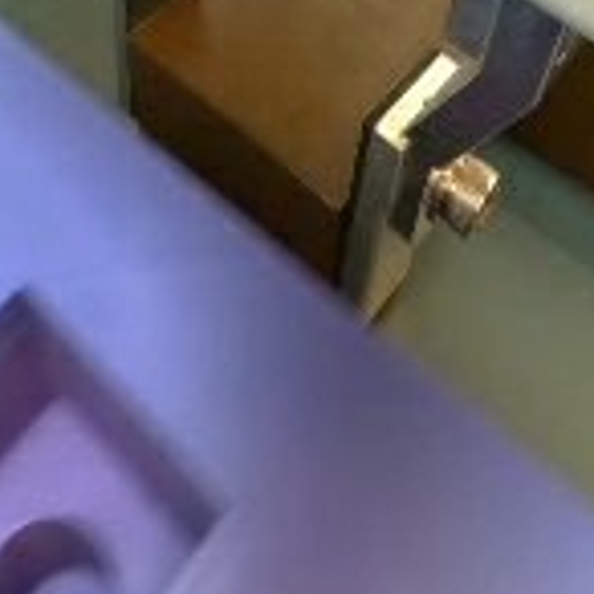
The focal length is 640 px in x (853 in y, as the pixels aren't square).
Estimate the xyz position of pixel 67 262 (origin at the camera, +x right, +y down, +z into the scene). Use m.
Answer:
(-0.029, -0.003, 0.077)

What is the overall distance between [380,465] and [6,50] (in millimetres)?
75

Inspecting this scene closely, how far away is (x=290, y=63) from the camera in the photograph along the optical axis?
0.147 meters

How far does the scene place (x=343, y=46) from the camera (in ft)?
0.495

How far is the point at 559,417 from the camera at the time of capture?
0.134 metres

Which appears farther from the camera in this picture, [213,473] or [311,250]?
[311,250]

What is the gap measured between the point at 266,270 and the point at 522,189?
10.6 cm

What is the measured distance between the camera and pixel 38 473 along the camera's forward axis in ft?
0.280

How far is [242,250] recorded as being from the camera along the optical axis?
0.260 ft

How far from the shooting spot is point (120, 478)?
85 millimetres

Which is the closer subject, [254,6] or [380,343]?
[380,343]

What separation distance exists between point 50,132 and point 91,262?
0.020m

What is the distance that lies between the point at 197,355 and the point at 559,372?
0.094 metres

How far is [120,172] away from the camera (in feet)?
0.277

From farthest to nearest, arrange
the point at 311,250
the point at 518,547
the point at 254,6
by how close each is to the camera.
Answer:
the point at 254,6
the point at 311,250
the point at 518,547

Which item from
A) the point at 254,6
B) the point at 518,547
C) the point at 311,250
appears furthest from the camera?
the point at 254,6

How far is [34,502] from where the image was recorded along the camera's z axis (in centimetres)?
8.4

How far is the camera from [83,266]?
3.02 inches

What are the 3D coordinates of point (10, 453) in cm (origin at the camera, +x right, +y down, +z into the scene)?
(-4.1, 1.7, 8.6)

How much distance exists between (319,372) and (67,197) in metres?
0.038

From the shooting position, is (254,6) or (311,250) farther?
(254,6)

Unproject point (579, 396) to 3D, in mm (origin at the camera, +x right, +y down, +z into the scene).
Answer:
(57, 15, 137)

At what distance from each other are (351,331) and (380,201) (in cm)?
4.6
